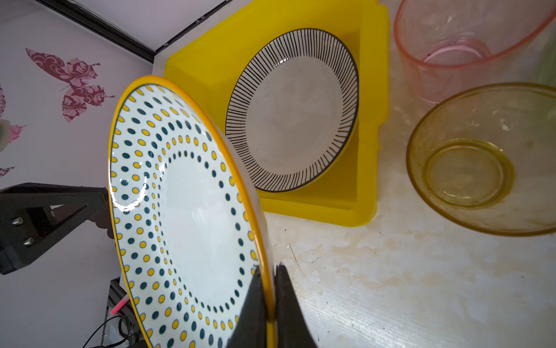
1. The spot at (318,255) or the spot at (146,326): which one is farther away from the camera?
spot at (318,255)
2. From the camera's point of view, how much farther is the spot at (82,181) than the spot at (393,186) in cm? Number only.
36.6
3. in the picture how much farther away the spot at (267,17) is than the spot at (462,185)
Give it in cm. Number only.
8.7
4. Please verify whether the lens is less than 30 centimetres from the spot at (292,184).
Yes.
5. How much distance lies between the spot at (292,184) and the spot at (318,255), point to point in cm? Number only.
9.6
